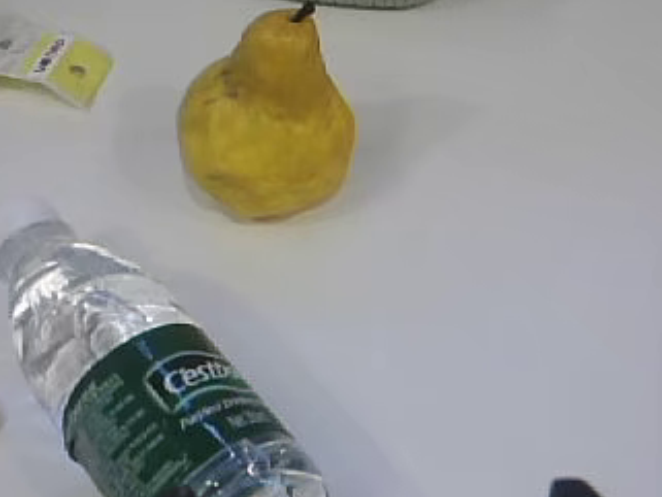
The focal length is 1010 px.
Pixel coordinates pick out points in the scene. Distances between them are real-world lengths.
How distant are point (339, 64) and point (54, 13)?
148 millimetres

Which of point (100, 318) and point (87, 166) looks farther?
point (87, 166)

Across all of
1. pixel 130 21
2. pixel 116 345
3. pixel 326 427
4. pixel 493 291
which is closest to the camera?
pixel 116 345

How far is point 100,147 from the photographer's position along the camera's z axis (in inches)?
18.42

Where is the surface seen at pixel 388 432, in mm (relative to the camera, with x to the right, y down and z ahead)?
(22, 69, 376)

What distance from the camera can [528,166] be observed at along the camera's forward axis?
0.45m

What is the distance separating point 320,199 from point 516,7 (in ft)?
0.54

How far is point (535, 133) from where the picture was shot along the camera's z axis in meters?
0.46

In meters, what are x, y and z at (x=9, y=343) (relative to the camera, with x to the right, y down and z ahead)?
(-0.127, 0.038, 0.406)

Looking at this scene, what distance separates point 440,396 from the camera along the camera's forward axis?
0.38m

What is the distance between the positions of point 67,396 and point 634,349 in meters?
0.21

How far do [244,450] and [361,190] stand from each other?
0.546 feet

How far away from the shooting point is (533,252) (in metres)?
0.42

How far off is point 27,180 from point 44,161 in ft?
0.04

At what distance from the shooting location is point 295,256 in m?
0.43

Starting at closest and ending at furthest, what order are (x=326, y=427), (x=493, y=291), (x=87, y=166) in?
(x=326, y=427), (x=493, y=291), (x=87, y=166)

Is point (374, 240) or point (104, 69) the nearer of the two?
point (374, 240)

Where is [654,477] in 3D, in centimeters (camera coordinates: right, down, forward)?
(11.8, 8.3, 36.0)

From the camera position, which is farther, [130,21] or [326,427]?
[130,21]

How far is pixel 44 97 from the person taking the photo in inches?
19.21

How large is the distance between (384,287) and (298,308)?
0.04m

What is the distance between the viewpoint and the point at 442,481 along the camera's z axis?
36.3cm

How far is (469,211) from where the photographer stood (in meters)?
0.44
